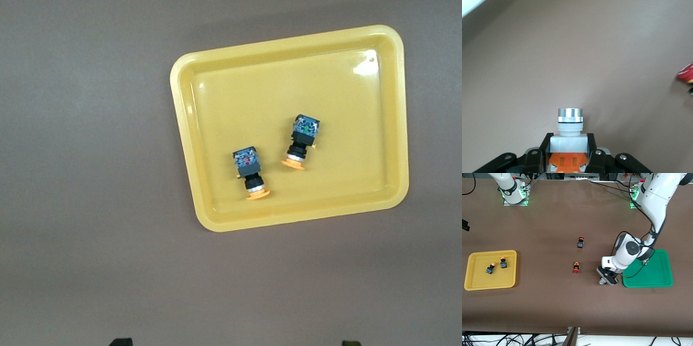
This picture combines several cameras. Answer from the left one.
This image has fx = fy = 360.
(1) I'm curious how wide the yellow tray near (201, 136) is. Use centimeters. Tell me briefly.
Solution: For the yellow tray near (201, 136), the width is 33.4 cm.
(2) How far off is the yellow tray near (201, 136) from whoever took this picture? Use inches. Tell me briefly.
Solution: Looking through the camera, the yellow tray near (201, 136) is about 21.5 in away.
